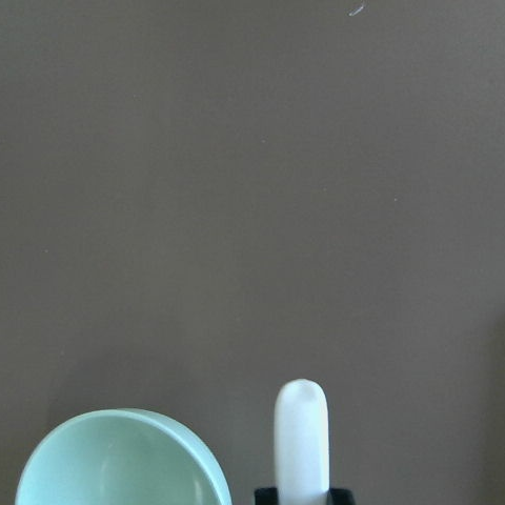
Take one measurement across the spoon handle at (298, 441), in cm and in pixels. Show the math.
True span ≈ 1.8 cm
Edge pixels: (273, 442), (328, 441)
Span in the image = sqrt((328 - 273)^2 + (442 - 441)^2) = 55 px
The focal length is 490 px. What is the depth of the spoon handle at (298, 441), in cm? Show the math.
Distance = focal length * true span / span in the image = 490 * 1.8 / 55 = 16.0 cm
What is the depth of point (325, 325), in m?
0.308
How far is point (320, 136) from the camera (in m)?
0.315
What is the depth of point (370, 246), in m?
0.304
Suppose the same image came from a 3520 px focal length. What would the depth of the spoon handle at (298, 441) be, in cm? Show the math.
Distance = focal length * true span / span in the image = 3520 * 1.8 / 55 = 115.2 cm
